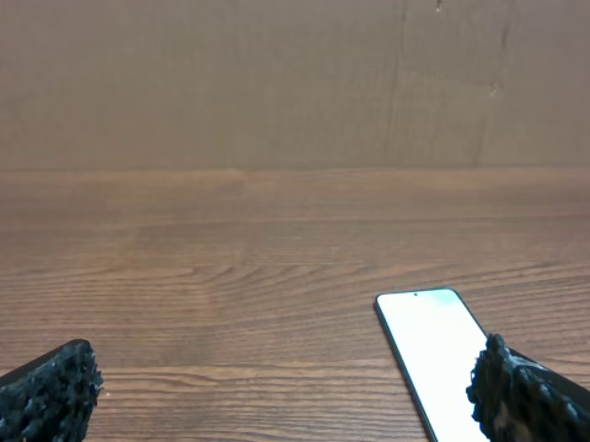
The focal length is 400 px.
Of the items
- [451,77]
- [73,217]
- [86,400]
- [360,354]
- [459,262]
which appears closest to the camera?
[86,400]

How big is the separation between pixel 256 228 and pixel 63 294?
0.203m

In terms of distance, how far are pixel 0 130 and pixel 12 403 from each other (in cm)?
65.8

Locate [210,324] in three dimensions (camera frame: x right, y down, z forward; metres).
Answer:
(-0.070, 0.087, 0.332)

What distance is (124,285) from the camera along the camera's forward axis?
37.6cm

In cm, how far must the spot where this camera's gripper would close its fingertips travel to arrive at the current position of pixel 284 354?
22.3

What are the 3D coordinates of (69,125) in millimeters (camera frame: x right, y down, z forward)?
(-328, -138, 576)

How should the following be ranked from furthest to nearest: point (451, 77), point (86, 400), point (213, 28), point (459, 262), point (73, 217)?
1. point (451, 77)
2. point (213, 28)
3. point (73, 217)
4. point (459, 262)
5. point (86, 400)

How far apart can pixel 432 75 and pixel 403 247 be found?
0.277 m

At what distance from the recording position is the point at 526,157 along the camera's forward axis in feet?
2.039

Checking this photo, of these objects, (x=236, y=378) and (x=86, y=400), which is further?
(x=236, y=378)

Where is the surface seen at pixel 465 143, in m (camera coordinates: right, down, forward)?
(0.259, -0.119, 0.608)

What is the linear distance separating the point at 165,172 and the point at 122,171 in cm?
6.7

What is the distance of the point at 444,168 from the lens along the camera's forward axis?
612 millimetres

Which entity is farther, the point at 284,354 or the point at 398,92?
the point at 398,92

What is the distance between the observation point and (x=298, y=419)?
26.0 cm

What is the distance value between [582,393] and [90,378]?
10.1cm

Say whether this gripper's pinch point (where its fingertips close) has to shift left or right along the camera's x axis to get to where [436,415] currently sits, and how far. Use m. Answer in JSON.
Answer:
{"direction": "right", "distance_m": 0.094}

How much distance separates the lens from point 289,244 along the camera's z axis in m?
0.433

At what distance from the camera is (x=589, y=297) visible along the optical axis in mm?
362

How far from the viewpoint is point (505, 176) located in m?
0.589

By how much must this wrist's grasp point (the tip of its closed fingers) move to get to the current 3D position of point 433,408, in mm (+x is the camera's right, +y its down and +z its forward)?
(93, 91, 169)

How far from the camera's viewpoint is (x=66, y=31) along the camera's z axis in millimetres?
516

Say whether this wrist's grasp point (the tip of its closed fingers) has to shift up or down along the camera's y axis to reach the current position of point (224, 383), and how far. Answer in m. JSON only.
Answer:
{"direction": "down", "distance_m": 0.082}

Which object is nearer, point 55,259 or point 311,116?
point 55,259

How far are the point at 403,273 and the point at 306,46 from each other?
334mm

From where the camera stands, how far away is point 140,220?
0.479 metres
